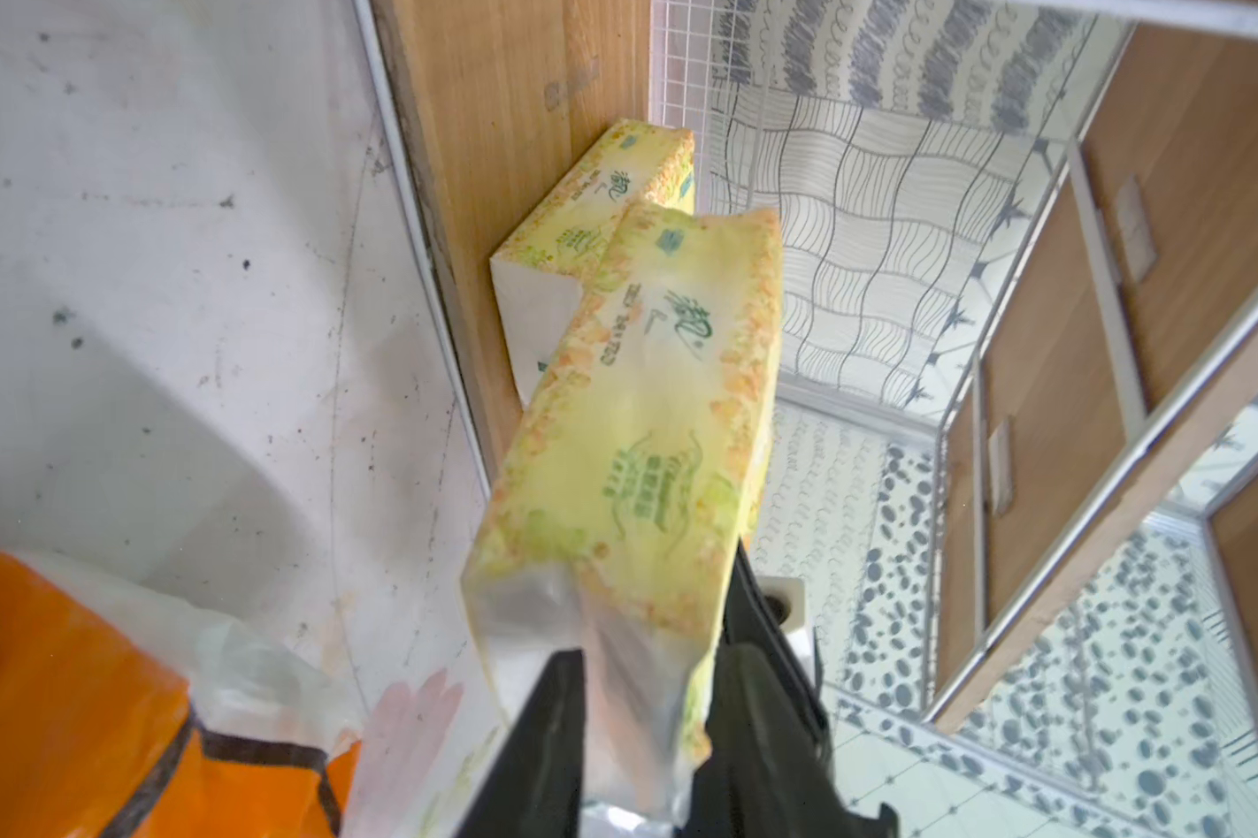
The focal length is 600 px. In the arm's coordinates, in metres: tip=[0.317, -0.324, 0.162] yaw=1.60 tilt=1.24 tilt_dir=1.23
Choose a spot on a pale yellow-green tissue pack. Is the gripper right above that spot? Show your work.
Pale yellow-green tissue pack: at (639, 163)
Where the gripper would land: (35, 417)
Offset right in the picture ≈ 0.206 m
Offset up in the picture ≈ -0.046 m (measured parallel to the ground, though from here the point appears above the landing spot)
Picture right, in the arm's axes = (cos(yaw), sin(yaw)) = (cos(1.60), sin(1.60)) = (-0.029, 1.000)
Picture up, in the arm's axes = (-sin(yaw), cos(yaw)) = (-1.000, -0.029)
Move = offset right × picture right + offset up × picture up = 0.206 × (-0.029, 1.000) + (-0.046) × (-1.000, -0.029) = (0.040, 0.207) m
New position = tip + move = (0.317, -0.324) + (0.040, 0.207) = (0.357, -0.117) m
Length of the move = √(0.040² + 0.207²) = 0.211 m
Lined up (within 0.02 m)? 0.211 ≥ 0.02, so no
